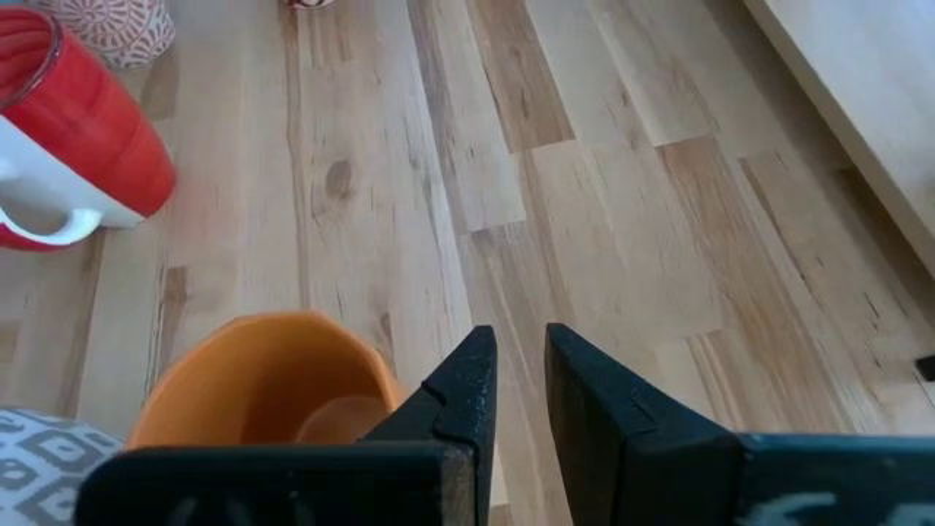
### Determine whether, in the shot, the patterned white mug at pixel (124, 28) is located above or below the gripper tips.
above

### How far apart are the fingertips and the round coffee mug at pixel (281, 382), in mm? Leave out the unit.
135

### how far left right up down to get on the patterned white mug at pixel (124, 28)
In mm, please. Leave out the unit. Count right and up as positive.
[-266, 95]

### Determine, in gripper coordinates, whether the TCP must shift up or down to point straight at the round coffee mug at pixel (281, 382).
down

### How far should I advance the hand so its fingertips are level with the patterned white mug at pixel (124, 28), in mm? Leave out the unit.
283

